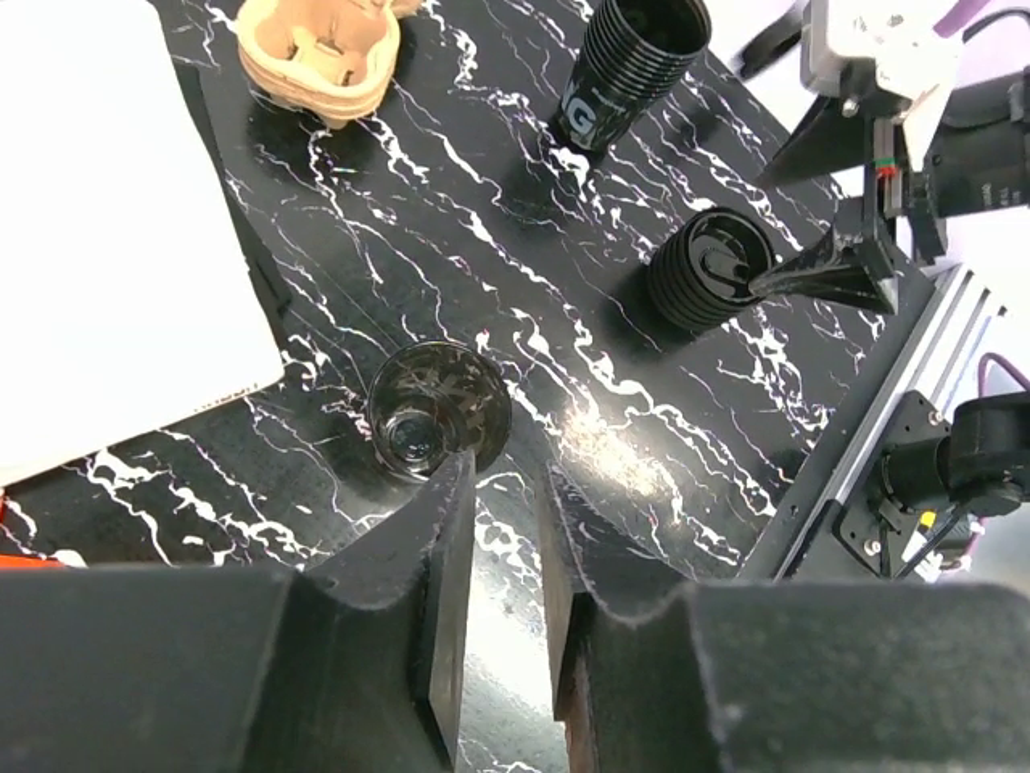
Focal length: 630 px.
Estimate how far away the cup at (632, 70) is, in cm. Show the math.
Real size ≈ 7.9 cm
Opposite edges: (585, 32), (663, 94)
Size in pixels = sqrt((663 - 585)^2 + (94 - 32)^2) = 100 px
Depth = focal length * real size / size in pixels = 630 * 7.9 / 100 = 49.8 cm
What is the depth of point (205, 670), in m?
0.03
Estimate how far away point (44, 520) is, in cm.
37.2
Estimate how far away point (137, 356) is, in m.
0.39
